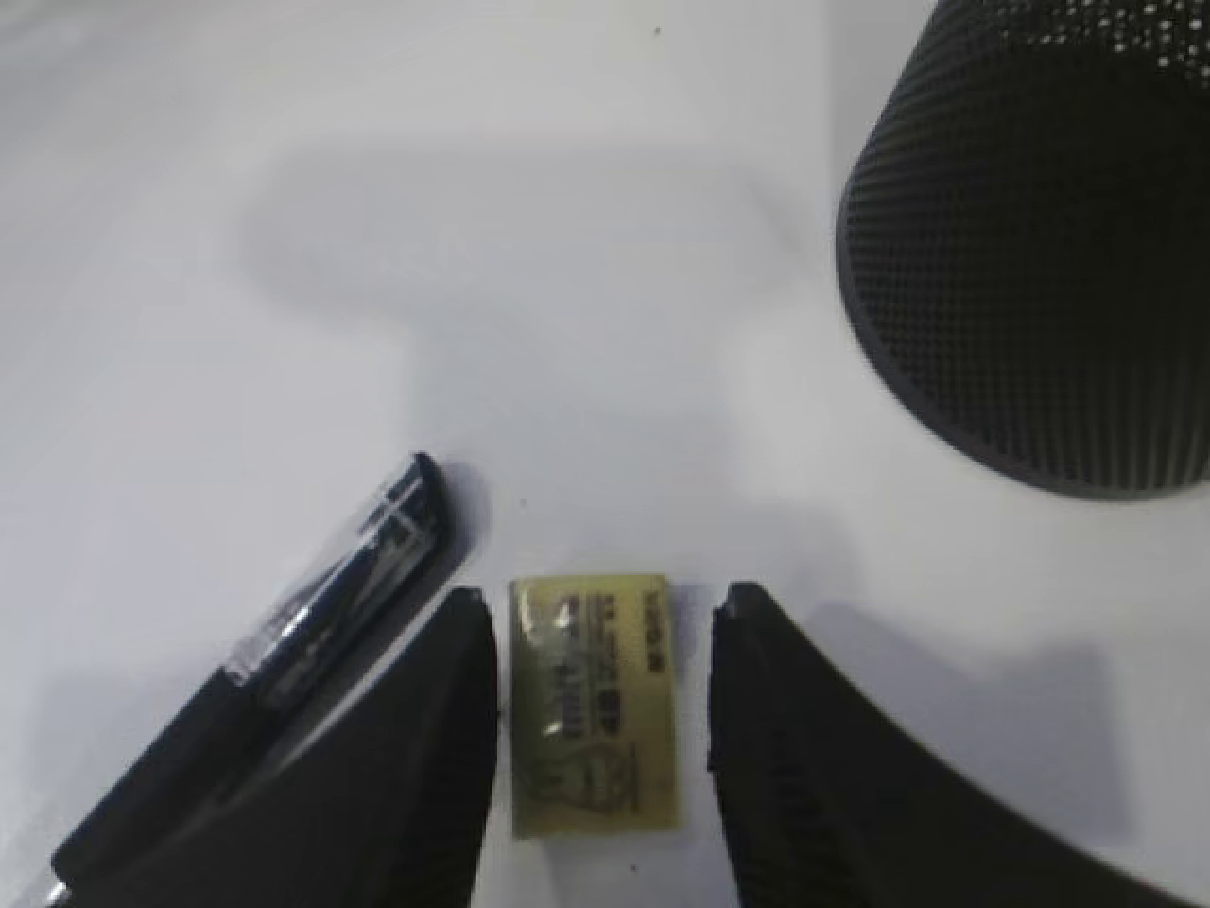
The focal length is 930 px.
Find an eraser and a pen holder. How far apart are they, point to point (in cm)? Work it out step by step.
Eraser: pixel (596, 706), depth: about 12.0 cm
Pen holder: pixel (1040, 248), depth: about 10.5 cm
Difference across the image: about 7.5 cm
Depth difference = 12.0 - 10.5 = 1.5 cm
Total distance = sqrt(difference across the image^2 + depth difference^2) = sqrt(7.5^2 + 1.5^2) = 7.6 cm
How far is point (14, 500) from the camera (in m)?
0.139
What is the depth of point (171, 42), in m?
0.167
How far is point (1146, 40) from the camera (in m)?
0.081
